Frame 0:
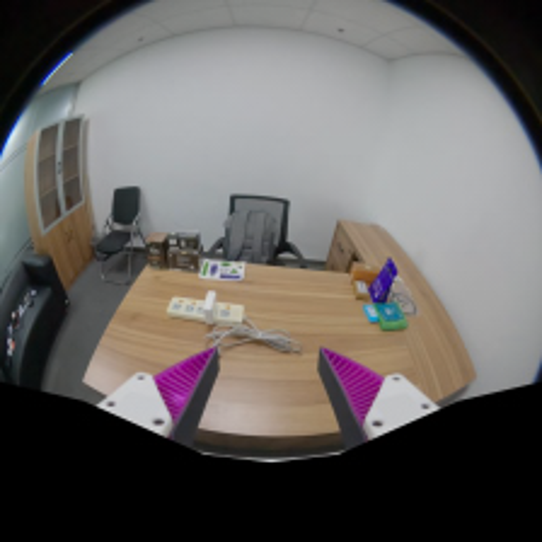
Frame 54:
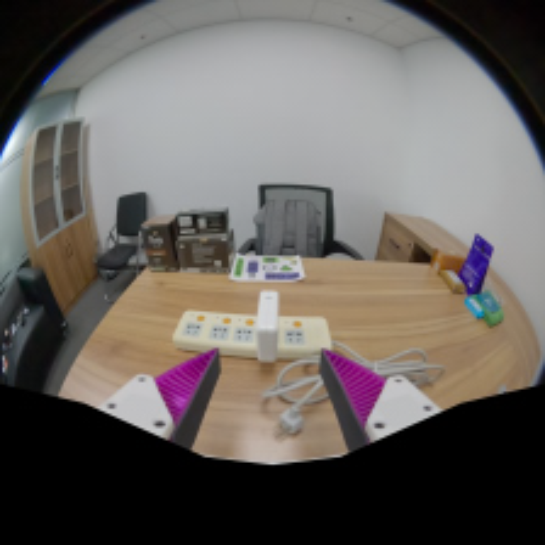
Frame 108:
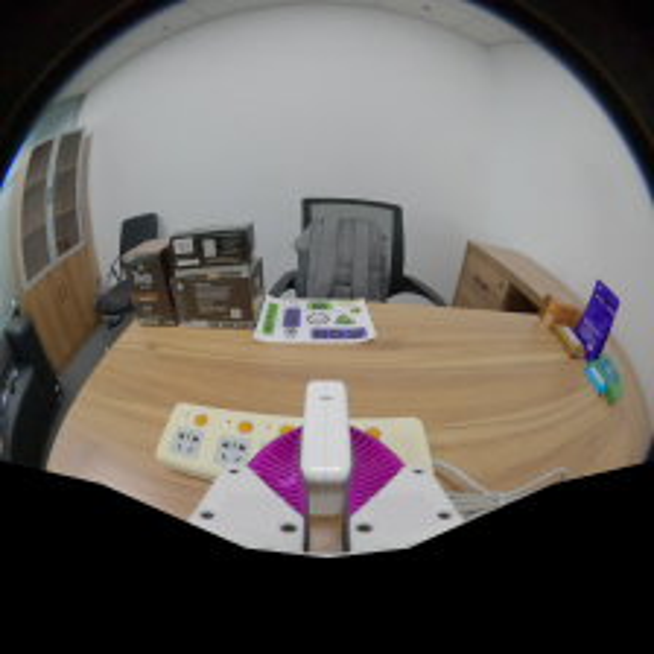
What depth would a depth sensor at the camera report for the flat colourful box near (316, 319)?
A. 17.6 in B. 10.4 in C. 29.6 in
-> A
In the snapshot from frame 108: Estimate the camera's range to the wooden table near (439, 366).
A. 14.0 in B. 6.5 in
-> A
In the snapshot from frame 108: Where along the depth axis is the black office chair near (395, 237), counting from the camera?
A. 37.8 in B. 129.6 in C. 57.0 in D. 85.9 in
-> A
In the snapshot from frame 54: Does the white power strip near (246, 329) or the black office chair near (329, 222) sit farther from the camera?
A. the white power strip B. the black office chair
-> B
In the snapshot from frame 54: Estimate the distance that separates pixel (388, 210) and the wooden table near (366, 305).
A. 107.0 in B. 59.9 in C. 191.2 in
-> B
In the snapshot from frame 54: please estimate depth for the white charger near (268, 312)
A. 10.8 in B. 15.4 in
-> A
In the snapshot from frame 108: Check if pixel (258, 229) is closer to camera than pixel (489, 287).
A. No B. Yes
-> A
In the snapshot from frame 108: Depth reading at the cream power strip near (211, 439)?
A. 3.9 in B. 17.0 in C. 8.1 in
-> C
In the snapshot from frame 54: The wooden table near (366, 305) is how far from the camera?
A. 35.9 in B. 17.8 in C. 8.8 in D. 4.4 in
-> B
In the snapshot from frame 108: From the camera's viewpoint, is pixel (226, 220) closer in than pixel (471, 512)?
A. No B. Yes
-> A
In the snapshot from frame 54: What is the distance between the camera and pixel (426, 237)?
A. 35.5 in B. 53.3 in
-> A
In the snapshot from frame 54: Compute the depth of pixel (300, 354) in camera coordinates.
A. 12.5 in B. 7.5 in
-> A
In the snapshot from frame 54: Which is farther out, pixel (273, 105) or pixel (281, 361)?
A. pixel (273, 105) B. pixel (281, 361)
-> A
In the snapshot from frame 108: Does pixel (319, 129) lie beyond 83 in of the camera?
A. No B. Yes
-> A
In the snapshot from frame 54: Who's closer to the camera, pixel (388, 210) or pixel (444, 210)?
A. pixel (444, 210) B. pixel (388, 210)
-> A
